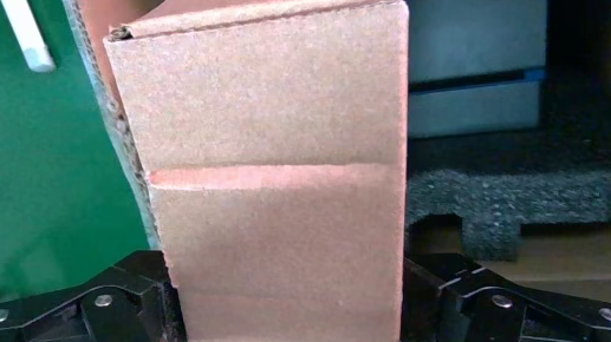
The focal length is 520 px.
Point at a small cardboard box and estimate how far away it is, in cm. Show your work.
Position in the image: (275, 217)
Edge pixels: (148, 193), (405, 191)
Apparent size = √((405 - 148)² + (193 - 191)²) = 257 px
Physical size ≈ 5.7 cm
Distance = focal length × physical size / apparent size = 520 × 5.7 / 257 = 11.5 cm
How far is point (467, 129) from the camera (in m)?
0.43
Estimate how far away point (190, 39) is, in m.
0.10
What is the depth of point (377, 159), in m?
0.10
